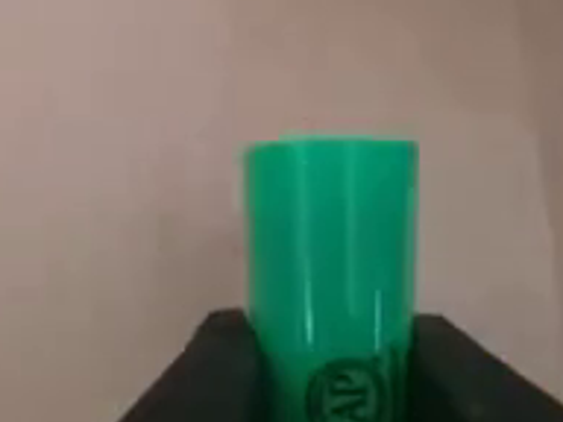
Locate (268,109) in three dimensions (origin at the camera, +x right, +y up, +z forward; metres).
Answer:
(-0.002, 0.016, 0.147)

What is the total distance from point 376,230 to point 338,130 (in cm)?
5.4

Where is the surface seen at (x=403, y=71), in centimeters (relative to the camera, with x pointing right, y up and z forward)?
(1.9, 2.2, 15.1)

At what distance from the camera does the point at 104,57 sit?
14.5cm

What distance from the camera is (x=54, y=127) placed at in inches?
5.56

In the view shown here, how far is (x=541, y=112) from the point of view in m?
0.15

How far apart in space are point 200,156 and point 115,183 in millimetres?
13

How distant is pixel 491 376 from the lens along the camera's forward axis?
0.292ft

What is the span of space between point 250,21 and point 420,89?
0.093 ft

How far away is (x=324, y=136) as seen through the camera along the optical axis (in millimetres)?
147

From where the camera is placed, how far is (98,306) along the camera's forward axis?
0.14 metres

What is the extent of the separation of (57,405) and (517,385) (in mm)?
71

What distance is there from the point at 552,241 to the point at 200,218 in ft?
0.18

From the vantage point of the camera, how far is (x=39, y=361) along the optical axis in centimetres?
13.4

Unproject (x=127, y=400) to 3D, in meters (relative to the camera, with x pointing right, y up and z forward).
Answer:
(-0.022, -0.027, 0.135)

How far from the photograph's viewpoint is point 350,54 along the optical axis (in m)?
0.15

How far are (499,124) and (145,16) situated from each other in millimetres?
58

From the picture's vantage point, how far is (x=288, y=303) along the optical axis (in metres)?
0.10
